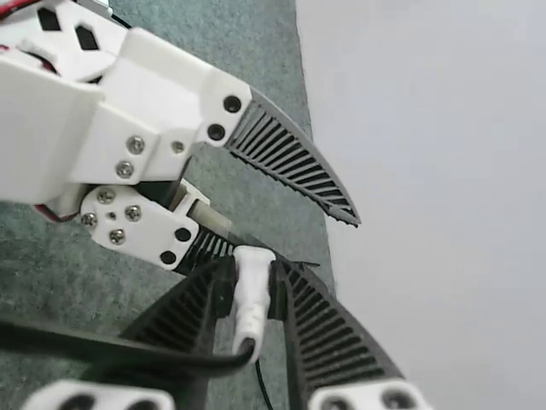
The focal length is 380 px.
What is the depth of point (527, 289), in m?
0.42
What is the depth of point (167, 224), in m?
0.13
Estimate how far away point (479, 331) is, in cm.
44.9
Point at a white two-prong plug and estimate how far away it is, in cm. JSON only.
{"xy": [249, 307], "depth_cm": 11.3}
